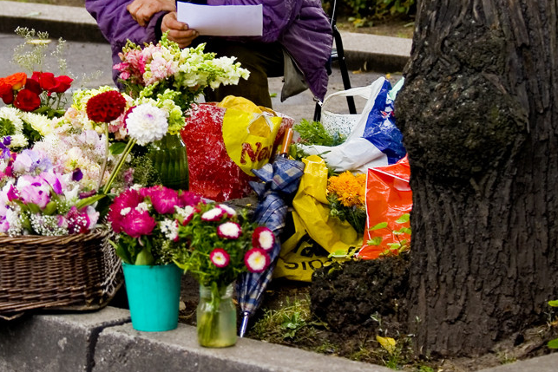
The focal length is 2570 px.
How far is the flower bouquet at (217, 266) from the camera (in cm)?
655.1
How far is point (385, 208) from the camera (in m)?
7.887
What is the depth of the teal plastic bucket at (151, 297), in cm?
679.7
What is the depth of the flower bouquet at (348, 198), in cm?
808.6
